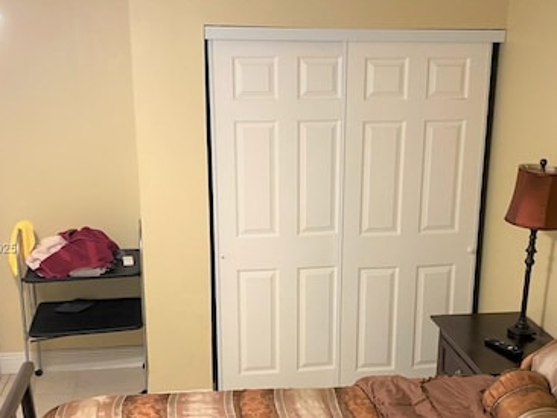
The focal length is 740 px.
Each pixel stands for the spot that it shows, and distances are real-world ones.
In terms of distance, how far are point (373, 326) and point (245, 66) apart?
5.04 ft

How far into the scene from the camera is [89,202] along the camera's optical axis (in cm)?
425

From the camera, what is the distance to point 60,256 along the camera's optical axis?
157 inches

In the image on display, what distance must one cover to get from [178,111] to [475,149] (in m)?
1.53

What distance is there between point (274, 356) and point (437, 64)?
5.69 feet

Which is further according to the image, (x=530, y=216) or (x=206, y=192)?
(x=206, y=192)

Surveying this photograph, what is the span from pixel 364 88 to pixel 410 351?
58.0 inches

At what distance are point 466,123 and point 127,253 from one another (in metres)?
2.02

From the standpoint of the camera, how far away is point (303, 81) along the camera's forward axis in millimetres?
3616

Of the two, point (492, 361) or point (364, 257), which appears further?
point (364, 257)

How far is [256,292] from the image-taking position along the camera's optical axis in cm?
383

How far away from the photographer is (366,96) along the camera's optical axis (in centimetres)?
367

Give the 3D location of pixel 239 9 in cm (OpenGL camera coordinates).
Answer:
(-18, 92, -349)

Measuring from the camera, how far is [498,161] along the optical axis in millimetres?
3776

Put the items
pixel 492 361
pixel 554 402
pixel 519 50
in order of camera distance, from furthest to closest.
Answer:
pixel 519 50 → pixel 492 361 → pixel 554 402

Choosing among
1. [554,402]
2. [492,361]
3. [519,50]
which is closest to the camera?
[554,402]

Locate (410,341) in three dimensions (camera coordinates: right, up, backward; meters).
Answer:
(0.73, -0.73, -4.03)

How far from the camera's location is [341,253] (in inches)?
151

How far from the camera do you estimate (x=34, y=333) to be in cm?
395

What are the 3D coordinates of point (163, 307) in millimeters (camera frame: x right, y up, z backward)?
(-586, -506, -3771)

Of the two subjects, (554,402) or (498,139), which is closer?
(554,402)

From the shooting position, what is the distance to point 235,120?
3611 mm

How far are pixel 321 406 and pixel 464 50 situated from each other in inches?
80.2
